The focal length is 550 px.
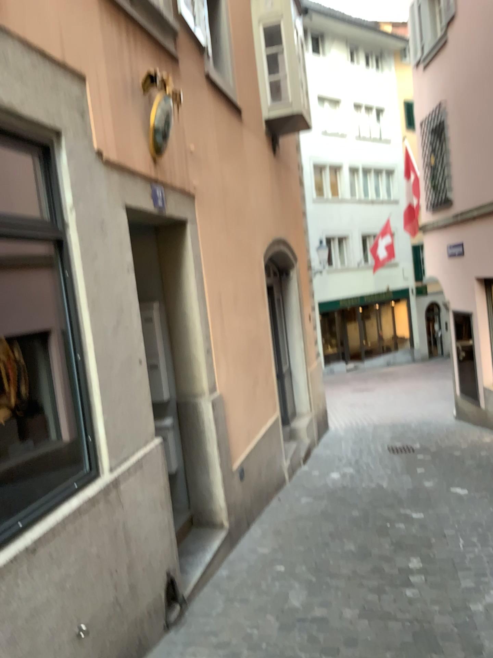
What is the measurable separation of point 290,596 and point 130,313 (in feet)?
6.62

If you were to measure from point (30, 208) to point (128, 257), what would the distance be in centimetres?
61

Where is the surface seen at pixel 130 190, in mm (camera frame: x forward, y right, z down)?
(3326, -702, -823)

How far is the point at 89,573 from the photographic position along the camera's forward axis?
2457mm

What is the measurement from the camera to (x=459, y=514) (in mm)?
4672

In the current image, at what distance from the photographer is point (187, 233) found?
423cm

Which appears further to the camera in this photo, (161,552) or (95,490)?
(161,552)

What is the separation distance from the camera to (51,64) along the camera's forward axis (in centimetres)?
257

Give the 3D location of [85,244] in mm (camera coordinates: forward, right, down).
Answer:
(2721, -802, -408)

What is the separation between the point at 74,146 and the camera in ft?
8.90

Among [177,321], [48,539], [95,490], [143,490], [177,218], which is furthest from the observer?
[177,321]

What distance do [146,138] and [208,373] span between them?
5.88ft

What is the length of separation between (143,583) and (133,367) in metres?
1.16

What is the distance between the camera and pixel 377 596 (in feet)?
11.1

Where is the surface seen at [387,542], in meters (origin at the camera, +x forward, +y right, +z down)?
(4.18, 1.06, 1.63)

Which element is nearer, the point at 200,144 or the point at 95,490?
the point at 95,490

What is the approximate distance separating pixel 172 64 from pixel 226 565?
369 cm

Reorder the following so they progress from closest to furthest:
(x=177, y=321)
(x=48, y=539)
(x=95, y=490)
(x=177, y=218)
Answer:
(x=48, y=539) → (x=95, y=490) → (x=177, y=218) → (x=177, y=321)

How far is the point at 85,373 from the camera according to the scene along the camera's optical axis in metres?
2.69

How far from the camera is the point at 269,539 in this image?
443cm

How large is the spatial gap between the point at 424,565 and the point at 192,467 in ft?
6.02

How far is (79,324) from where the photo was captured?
2.67 meters
